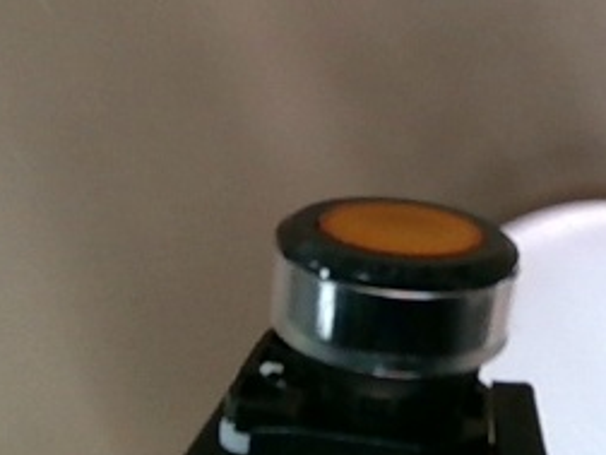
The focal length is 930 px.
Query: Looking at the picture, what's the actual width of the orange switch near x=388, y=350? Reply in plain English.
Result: Probably around 3.3 cm.
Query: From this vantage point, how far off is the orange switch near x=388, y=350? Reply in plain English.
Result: That's 12.4 cm.
